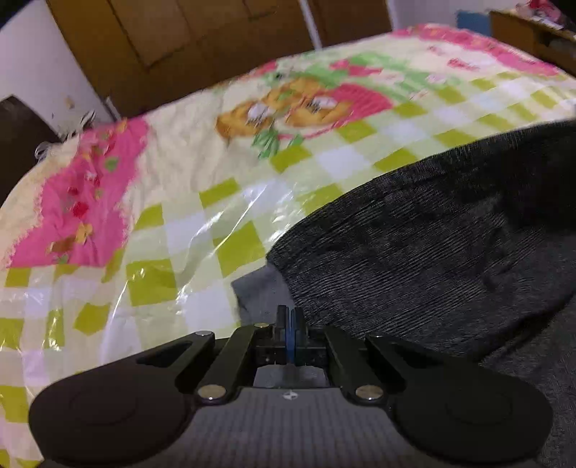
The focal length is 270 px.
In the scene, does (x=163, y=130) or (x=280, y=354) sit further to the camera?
(x=163, y=130)

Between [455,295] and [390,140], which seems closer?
[455,295]

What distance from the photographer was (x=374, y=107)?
1.354ft

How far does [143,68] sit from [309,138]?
6.177 ft

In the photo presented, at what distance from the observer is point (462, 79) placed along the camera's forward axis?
402 mm

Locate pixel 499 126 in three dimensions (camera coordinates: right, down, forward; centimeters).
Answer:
(34.1, -20.1, 30.3)

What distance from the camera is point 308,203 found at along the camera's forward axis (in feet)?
1.027

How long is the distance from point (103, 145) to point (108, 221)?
0.506m

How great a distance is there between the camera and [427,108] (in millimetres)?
371

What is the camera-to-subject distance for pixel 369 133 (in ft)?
1.204

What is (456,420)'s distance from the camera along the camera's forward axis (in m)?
0.043

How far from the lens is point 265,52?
5.367 ft

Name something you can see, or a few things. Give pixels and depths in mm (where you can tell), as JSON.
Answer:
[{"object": "yellow-green checked sheet", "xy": [180, 230], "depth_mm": 321}, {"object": "wooden side table", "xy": [533, 32]}]

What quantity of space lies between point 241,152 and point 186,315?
304 mm

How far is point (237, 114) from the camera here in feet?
1.864

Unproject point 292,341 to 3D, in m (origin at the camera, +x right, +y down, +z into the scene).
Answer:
(0.001, 0.038, 0.106)

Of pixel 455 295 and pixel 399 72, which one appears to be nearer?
pixel 455 295

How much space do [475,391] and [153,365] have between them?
9.5cm
